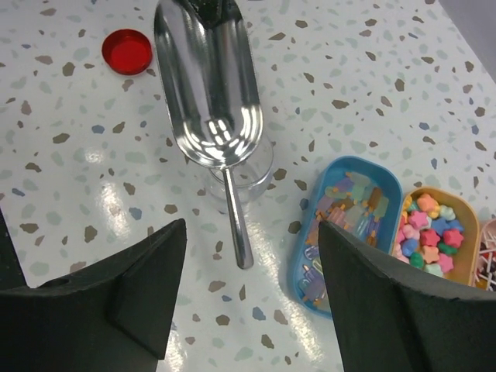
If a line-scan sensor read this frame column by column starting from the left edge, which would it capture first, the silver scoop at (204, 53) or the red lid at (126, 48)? the red lid
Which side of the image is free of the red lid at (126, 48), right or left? right
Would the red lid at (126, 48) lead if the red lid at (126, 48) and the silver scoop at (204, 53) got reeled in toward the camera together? no
